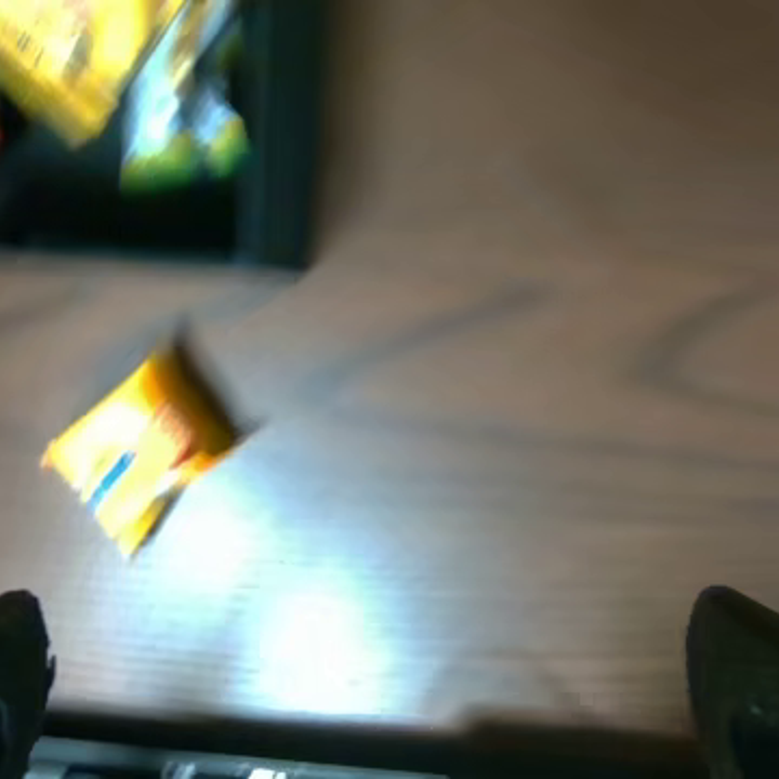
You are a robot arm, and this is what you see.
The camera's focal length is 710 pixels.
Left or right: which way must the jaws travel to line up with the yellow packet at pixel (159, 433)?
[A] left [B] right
A
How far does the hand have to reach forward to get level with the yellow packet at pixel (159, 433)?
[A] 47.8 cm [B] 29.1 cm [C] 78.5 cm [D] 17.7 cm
D
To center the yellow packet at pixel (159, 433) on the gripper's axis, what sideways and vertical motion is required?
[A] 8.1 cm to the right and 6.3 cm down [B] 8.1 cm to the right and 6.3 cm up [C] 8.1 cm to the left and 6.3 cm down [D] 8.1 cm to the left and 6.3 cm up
C
